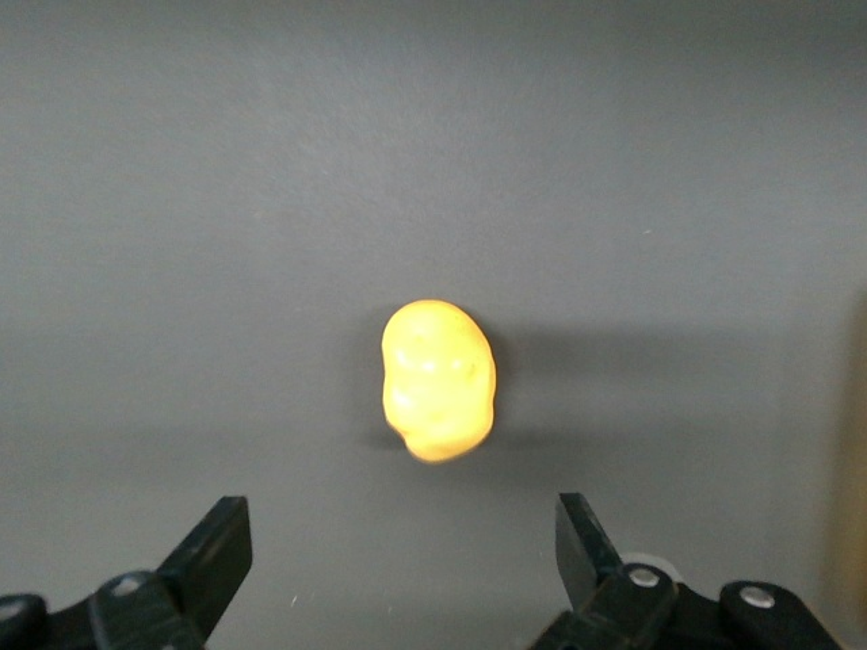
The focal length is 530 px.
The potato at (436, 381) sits 119 millimetres from the gripper's fingertips.
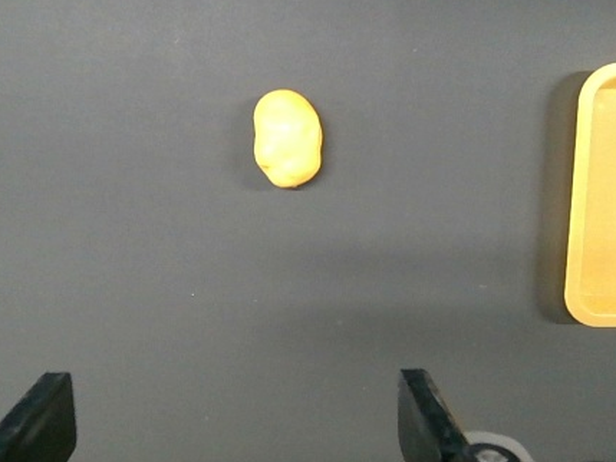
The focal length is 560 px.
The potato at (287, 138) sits 373 millimetres from the gripper's fingertips.
